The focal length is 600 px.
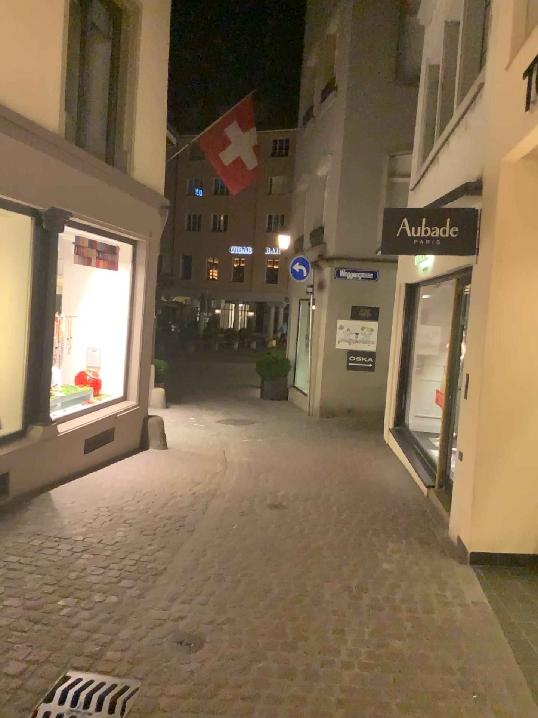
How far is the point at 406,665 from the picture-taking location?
9.53 ft

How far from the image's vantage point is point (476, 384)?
430cm

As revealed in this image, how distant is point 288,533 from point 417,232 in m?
2.60

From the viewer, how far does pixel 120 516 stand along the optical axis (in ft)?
15.9

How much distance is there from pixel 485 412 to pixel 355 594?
5.21 feet

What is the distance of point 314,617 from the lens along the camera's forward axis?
11.0ft

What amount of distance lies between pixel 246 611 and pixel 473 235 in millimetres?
3148

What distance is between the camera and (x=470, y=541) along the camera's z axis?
4363mm

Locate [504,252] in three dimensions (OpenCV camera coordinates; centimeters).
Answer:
(163, -68, 412)

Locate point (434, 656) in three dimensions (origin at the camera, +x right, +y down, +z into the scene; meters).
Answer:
(0.84, 1.53, 2.99)

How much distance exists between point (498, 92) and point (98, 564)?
4.05 m

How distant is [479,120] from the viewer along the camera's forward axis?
421 centimetres

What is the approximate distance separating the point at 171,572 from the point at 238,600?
57 centimetres

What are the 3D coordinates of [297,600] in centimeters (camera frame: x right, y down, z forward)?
(17, 148, 355)

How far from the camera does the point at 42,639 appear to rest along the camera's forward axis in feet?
9.63

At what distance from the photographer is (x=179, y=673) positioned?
2.75 meters

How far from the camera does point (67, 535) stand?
14.1ft
